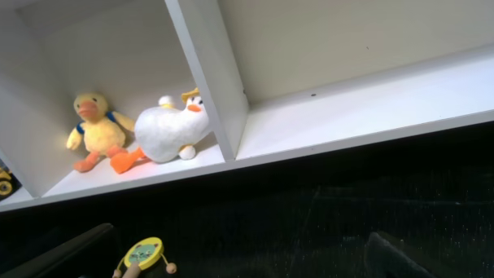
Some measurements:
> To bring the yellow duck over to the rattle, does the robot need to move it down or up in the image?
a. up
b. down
b
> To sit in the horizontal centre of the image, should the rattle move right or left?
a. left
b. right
b
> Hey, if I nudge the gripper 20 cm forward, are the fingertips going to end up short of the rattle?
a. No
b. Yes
a
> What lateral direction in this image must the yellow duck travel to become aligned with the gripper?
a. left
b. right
b
